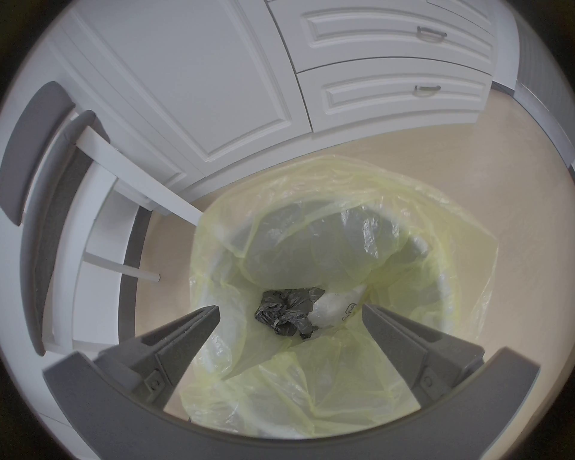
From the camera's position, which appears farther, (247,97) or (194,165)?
(194,165)

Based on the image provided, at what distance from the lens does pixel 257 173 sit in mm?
553

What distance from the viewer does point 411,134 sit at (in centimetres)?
40.0

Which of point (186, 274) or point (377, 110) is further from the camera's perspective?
point (186, 274)

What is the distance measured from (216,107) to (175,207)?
0.30 m

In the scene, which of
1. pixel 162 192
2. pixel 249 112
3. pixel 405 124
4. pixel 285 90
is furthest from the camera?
pixel 405 124

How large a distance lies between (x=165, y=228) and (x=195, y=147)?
473 millimetres

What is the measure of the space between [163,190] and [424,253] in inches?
11.78

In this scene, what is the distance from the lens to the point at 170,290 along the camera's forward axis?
1.590 feet

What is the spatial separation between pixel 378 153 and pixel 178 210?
1.788 feet

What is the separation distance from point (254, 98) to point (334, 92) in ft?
0.68

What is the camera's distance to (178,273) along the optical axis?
50.3 cm

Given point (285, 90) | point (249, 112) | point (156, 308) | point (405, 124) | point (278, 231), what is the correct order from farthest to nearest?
point (156, 308) > point (405, 124) > point (249, 112) > point (285, 90) > point (278, 231)

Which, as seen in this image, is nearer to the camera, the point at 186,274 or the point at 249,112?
the point at 249,112

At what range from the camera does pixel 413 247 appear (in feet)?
0.34

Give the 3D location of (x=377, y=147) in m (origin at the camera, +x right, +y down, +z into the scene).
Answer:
(0.295, -0.268, 0.429)

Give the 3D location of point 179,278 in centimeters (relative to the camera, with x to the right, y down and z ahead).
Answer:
(-40.0, 17.9, 49.2)

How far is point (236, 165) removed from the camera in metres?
0.51

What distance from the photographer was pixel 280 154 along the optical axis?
50.0cm

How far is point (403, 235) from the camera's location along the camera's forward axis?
0.353 ft

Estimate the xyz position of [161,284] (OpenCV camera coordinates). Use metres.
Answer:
(-0.523, 0.225, 0.516)

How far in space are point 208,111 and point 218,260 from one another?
0.40 m

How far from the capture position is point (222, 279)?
158mm
